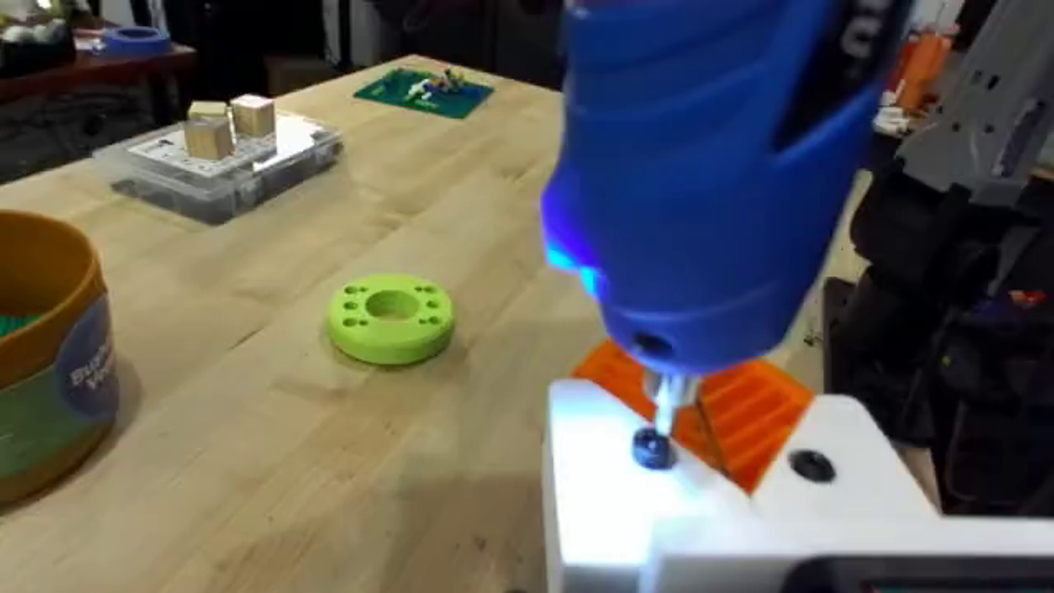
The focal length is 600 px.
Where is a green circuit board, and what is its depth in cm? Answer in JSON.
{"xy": [425, 89], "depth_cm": 88.2}
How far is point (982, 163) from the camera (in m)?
0.359
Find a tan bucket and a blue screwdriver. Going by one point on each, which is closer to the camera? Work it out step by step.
Tan bucket: pixel (41, 353), depth ≈ 25.8 cm
Blue screwdriver: pixel (708, 165), depth ≈ 9.3 cm
Compare the depths: 9.3 < 25.8
Answer: blue screwdriver
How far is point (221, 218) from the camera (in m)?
0.526
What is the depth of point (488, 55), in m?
1.715
